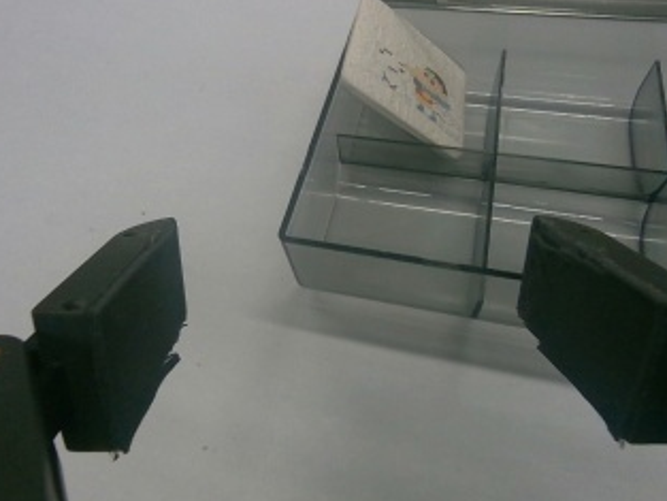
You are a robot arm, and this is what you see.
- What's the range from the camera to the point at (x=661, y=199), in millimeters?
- About 167mm
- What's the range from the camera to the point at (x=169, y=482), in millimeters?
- About 144mm
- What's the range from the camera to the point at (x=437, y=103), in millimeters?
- About 185mm
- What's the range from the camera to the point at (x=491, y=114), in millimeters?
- About 197mm
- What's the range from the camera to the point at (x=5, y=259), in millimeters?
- About 192mm
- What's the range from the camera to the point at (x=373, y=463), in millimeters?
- About 143mm
